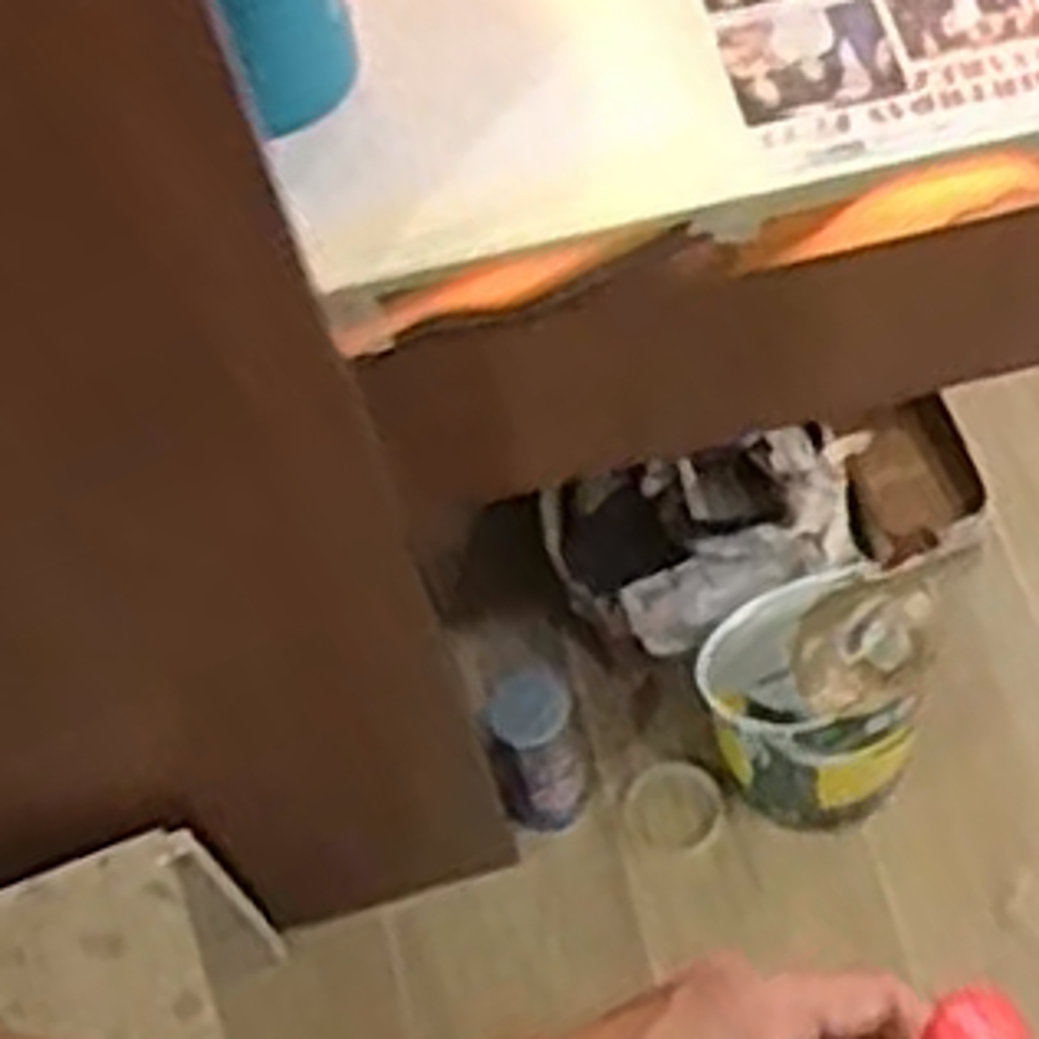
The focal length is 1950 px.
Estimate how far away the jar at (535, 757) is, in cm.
153.7
